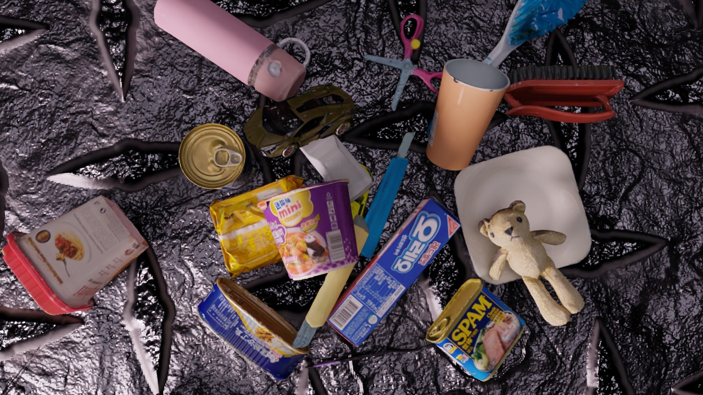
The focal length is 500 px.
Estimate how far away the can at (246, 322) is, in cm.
63.9
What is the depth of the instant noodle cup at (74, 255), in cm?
62.5
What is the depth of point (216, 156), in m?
0.590
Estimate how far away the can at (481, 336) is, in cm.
64.9
